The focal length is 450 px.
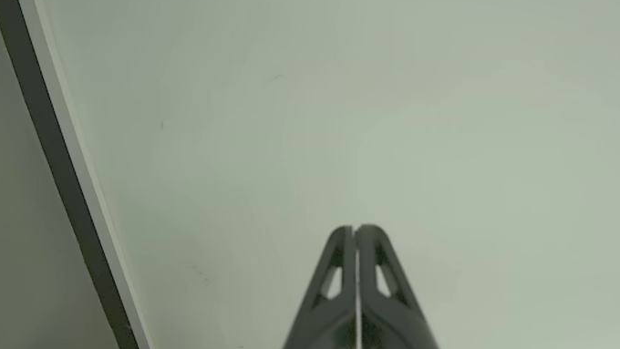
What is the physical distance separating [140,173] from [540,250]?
0.67m

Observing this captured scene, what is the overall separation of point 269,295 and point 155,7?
0.51m

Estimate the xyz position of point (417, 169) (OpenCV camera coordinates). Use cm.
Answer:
(16.7, -0.7, 67.8)

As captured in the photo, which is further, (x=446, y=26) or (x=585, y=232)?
(x=585, y=232)

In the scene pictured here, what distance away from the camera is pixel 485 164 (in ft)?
2.17

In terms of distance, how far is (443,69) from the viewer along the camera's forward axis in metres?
0.60

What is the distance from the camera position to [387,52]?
23.72 inches

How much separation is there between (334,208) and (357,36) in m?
0.27

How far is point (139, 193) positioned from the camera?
0.75 meters

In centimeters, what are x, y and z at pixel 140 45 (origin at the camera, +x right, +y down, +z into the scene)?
(-23.0, -17.7, 63.8)

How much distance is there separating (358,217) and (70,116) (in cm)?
46.5

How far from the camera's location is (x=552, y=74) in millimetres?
589

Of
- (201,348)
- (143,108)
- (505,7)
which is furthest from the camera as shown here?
(201,348)

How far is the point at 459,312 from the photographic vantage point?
797mm

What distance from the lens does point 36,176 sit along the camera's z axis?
0.72 m

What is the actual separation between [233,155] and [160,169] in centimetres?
12.5

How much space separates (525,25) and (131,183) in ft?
2.07

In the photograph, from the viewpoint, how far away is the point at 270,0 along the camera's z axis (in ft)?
1.94

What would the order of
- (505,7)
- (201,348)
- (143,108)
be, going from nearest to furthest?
(505,7) < (143,108) < (201,348)

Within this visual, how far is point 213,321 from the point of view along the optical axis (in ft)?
2.87

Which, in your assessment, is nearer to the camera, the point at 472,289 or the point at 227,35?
the point at 227,35

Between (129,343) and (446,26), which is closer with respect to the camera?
(446,26)

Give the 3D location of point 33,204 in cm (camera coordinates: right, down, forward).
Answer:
(-42.4, 4.7, 70.9)
